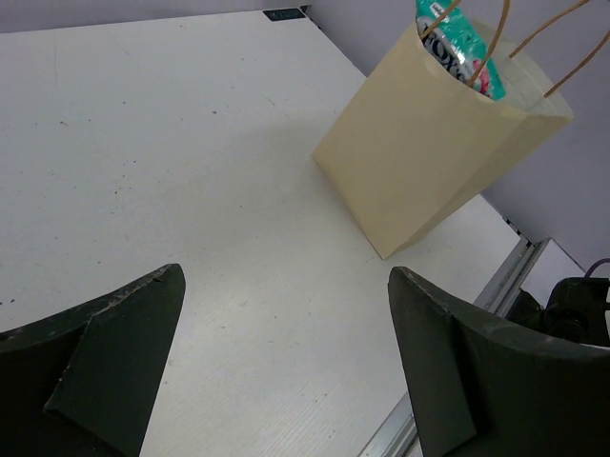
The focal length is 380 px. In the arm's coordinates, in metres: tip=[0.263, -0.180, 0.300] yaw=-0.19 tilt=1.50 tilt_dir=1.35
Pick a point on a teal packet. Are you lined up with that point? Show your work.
Teal packet: at (454, 43)
Spot straight below the gripper: (182, 402)
Error right in the picture ≈ 0.168 m
Error up in the picture ≈ 0.290 m
Picture right, in the arm's axes = (cos(yaw), sin(yaw)) = (cos(-0.19), sin(-0.19)) = (0.982, -0.189)
Picture up, in the arm's axes = (-sin(yaw), cos(yaw)) = (0.189, 0.982)
Move = error right · picture right + error up · picture up = 0.168 · (0.982, -0.189) + 0.290 · (0.189, 0.982) = (0.220, 0.253) m
Goal = tip + move = (0.263, -0.180) + (0.220, 0.253) = (0.483, 0.073) m
Length of the move = √(0.220² + 0.253²) = 0.335 m
Lined up (within 0.02 m)? 0.335 ≥ 0.02, so no
